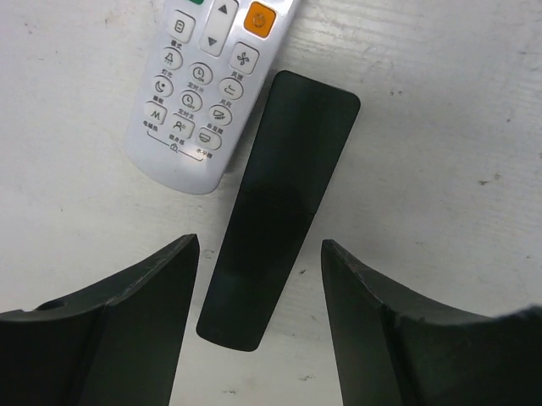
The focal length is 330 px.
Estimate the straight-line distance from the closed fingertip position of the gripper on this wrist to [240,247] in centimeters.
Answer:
2.2

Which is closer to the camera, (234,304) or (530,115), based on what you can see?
(530,115)

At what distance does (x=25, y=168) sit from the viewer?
177 millimetres

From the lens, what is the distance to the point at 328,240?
159 mm

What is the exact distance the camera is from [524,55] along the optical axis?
0.436ft

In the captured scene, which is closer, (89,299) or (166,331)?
(89,299)

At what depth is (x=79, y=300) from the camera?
0.079m

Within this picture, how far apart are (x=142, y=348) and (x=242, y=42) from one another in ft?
0.353

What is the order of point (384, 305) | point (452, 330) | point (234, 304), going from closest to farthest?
1. point (452, 330)
2. point (384, 305)
3. point (234, 304)

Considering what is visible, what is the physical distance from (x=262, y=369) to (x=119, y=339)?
155 mm

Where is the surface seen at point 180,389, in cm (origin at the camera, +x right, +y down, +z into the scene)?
(-6.1, 12.6, 22.8)

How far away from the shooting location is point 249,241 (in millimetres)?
168

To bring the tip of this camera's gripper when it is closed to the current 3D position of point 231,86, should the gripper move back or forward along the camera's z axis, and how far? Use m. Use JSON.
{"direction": "back", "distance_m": 0.022}

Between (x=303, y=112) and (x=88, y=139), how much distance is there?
10.9 centimetres

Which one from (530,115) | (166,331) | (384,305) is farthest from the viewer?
(530,115)

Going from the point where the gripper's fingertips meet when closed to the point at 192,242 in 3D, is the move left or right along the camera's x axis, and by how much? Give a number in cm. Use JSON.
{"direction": "left", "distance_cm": 2.9}

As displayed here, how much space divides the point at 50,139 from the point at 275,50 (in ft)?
0.414

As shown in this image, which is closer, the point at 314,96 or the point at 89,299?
the point at 89,299

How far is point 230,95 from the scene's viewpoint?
0.129m

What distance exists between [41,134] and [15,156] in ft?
0.071

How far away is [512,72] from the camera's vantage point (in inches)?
5.33

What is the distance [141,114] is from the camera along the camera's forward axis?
0.138 meters

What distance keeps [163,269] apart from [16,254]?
0.151m

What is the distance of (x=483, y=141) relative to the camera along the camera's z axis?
14.7 centimetres

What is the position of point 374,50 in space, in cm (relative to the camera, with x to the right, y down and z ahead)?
(4.4, -6.5, 13.8)

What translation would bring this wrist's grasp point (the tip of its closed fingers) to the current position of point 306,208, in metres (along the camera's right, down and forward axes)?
(0.023, -0.016, 0.010)

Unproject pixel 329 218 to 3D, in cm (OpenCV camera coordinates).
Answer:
(3.1, 0.6, 16.8)
